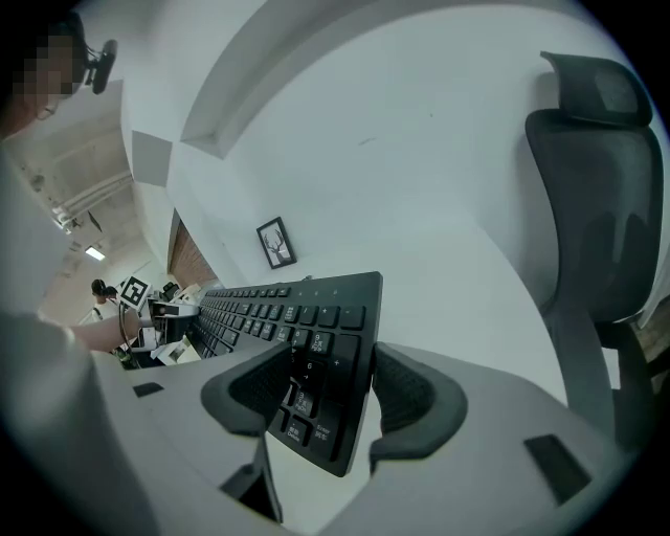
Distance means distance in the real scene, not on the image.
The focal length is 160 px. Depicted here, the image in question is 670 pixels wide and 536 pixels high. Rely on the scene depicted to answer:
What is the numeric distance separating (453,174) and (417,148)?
11.4cm

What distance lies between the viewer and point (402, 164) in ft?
1.162

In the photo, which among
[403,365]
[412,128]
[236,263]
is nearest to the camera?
[403,365]

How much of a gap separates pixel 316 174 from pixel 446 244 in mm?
417

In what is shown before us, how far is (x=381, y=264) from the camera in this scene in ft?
1.144

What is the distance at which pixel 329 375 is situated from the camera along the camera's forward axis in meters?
0.090

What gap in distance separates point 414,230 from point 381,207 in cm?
11.6

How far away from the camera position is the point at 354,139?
1.189 ft

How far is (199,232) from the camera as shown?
63.1 cm

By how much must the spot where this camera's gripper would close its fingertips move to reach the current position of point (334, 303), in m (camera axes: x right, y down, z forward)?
(0.007, -0.025, 0.007)

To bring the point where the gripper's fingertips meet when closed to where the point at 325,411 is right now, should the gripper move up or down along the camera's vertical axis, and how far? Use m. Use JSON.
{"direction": "down", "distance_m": 0.039}

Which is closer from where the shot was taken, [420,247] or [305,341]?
[305,341]

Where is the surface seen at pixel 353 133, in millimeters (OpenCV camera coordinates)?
(51, -353, 353)

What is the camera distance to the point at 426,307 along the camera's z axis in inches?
7.90

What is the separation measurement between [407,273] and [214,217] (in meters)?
0.707

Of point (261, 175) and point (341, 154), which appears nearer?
point (341, 154)

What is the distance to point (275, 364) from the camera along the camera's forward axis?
0.082 m

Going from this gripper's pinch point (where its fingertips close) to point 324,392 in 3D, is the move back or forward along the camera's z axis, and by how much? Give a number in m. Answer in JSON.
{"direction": "back", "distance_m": 0.022}

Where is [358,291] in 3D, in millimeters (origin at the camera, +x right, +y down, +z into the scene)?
(17, 19, 111)

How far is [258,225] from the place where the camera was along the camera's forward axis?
2.266ft

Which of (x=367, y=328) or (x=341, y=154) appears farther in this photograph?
(x=341, y=154)

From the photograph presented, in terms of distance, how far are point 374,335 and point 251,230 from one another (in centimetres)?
73.8

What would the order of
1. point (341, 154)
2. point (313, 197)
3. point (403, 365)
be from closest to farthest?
point (403, 365) → point (341, 154) → point (313, 197)

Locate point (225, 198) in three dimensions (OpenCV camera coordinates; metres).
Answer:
(-0.474, -0.288, 0.581)

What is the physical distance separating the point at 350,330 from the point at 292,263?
1.921 ft

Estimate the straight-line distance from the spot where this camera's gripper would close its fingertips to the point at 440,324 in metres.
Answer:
0.154

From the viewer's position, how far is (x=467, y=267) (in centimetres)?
21.9
